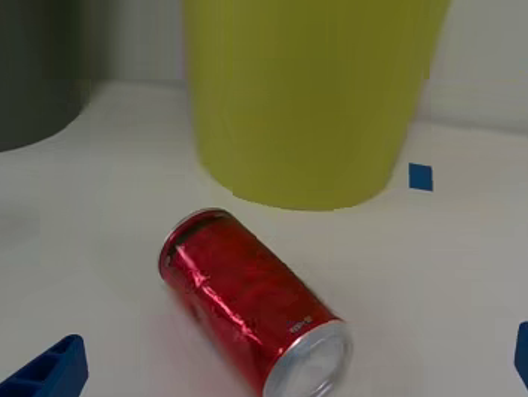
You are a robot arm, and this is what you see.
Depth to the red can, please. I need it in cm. 26.4 cm
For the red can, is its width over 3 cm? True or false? true
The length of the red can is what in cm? 11.2 cm
